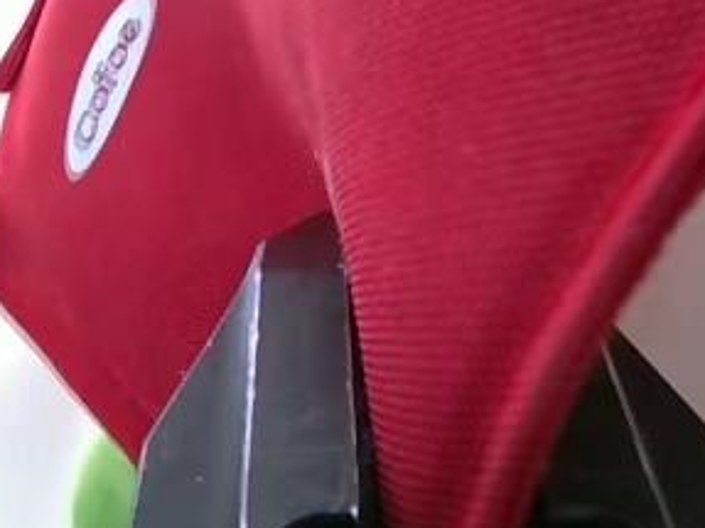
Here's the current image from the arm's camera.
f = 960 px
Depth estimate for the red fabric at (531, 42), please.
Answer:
~6.2 cm
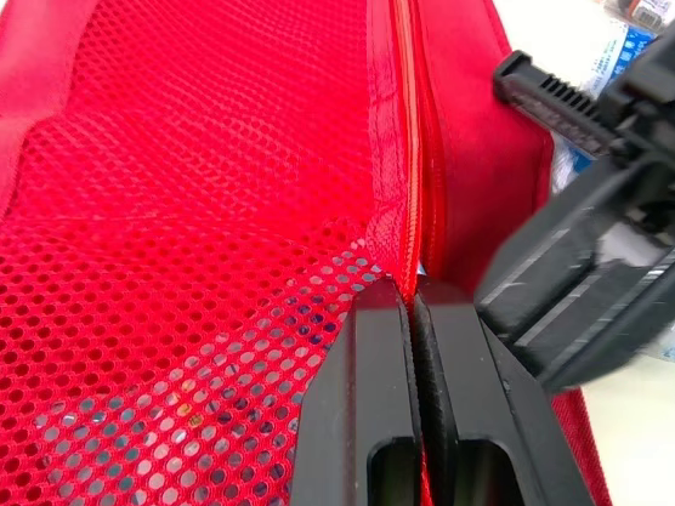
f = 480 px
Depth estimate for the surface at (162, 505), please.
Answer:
~10.3 cm
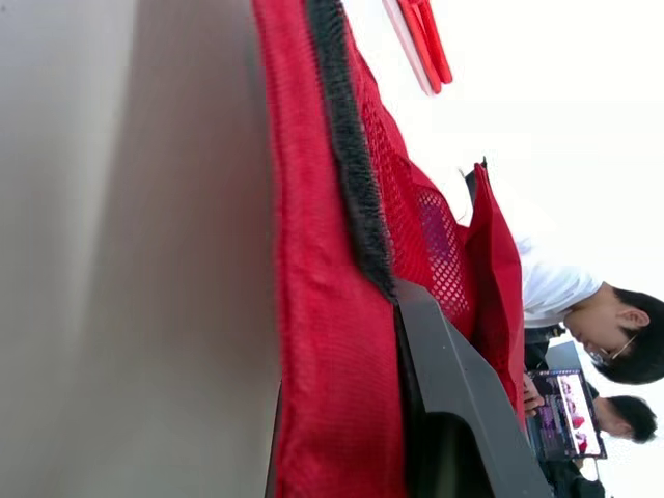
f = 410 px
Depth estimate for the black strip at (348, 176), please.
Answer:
~7.0 cm
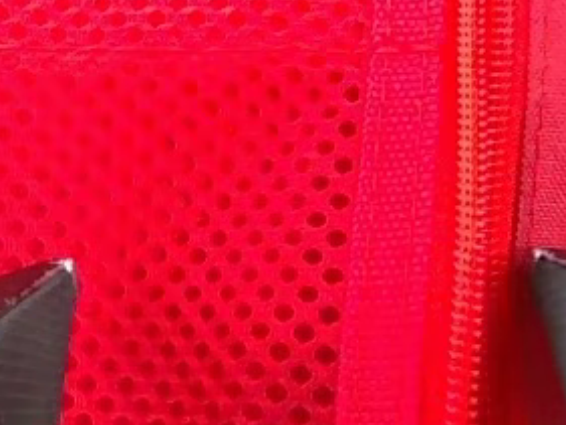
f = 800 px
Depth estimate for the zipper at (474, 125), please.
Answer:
~10.4 cm
